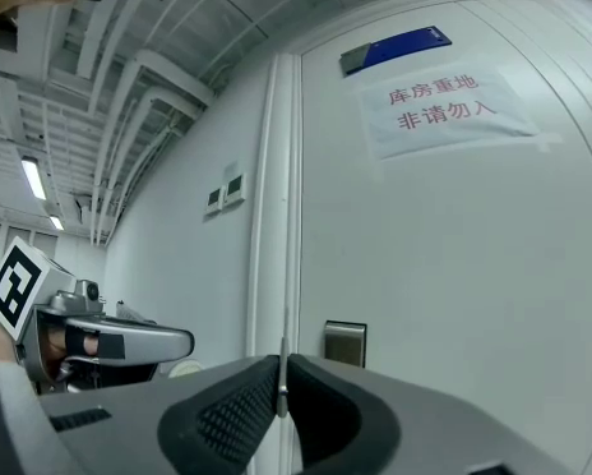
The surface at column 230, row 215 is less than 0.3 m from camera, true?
No.

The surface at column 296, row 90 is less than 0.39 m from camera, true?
No.

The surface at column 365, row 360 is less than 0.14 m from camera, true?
No.

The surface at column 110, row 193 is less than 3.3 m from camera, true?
Yes.

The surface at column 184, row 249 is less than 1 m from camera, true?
Yes.

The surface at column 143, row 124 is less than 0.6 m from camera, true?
No.

